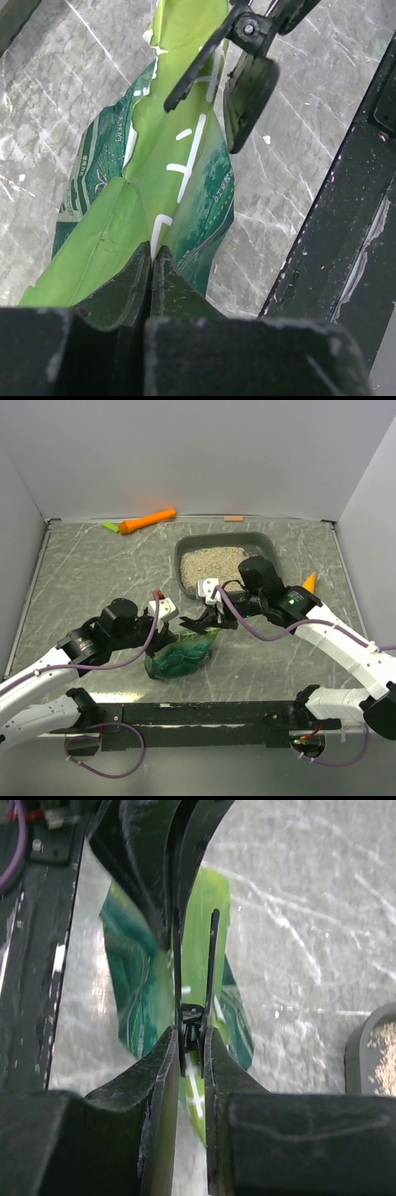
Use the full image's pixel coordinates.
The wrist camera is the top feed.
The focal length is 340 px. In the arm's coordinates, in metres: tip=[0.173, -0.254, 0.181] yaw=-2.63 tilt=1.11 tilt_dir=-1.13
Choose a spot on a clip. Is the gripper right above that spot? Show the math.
Clip: at (245, 73)
Going straight down, the gripper lands at: (138, 271)
Error right in the image ≈ 0.021 m
Error up in the image ≈ 0.050 m
Image right, in the arm's axes = (cos(yaw), sin(yaw)) = (cos(-2.63), sin(-2.63)) = (-0.872, -0.490)
Image up, in the arm's axes = (-sin(yaw), cos(yaw)) = (0.490, -0.872)
Move = error right × image right + error up × image up = 0.021 × (-0.872, -0.490) + 0.050 × (0.490, -0.872) = (0.006, -0.054) m
Target = tip + move = (0.173, -0.254) + (0.006, -0.054) = (0.179, -0.308) m
Distance to move = √(0.006² + (-0.054)²) = 0.054 m
Lined up (within 0.02 m)? 0.054 ≥ 0.02, so no
